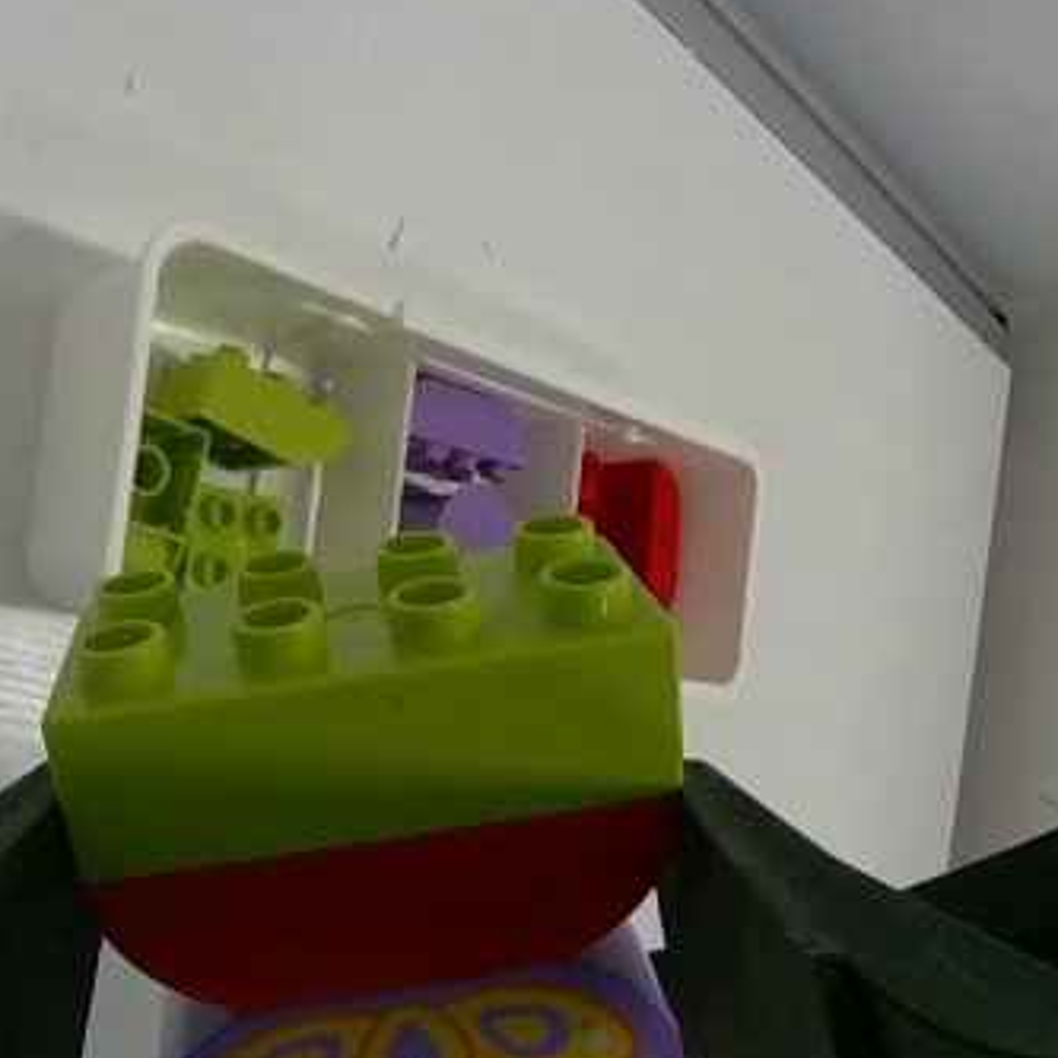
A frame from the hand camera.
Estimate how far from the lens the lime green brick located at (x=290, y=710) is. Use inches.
About 4.8 in.
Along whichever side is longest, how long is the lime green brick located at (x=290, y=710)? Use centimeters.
About 6.3 cm.
